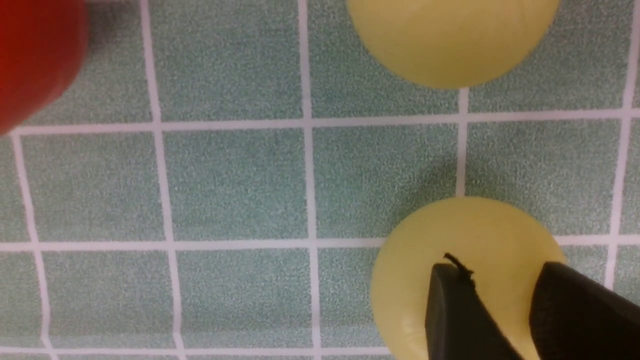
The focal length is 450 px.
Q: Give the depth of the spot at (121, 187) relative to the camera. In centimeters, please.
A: 14.7 cm.
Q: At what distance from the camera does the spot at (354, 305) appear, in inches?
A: 5.9 in.
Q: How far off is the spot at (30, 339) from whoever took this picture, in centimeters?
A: 15.9 cm.
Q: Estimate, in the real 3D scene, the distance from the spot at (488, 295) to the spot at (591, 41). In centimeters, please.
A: 8.2 cm.
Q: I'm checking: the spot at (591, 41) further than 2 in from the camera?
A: Yes.
